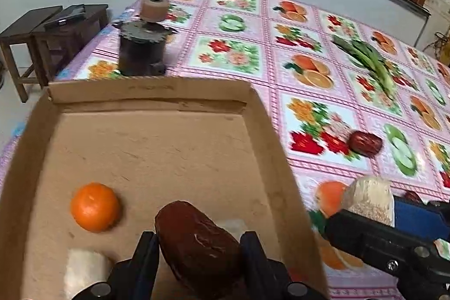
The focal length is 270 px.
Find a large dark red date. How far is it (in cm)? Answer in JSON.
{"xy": [200, 250], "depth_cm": 10.3}
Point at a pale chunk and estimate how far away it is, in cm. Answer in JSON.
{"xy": [86, 268], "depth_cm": 13.9}
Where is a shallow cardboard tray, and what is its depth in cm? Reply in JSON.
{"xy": [142, 94], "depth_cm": 24.3}
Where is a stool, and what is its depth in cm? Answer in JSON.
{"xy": [52, 38], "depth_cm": 100.6}
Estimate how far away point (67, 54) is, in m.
1.29
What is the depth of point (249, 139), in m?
0.26
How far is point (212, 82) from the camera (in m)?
0.24
